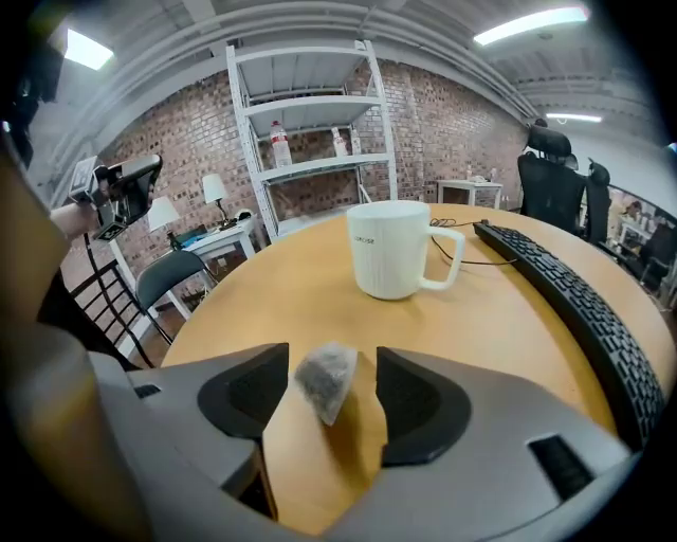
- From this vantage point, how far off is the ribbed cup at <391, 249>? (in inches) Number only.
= 5.7
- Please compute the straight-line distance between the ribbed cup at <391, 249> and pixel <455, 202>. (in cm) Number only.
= 270.3
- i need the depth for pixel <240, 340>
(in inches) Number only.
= 6.5
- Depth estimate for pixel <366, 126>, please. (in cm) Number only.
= 130.8
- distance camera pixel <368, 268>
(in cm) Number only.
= 16.7
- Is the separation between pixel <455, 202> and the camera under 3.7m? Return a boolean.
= true
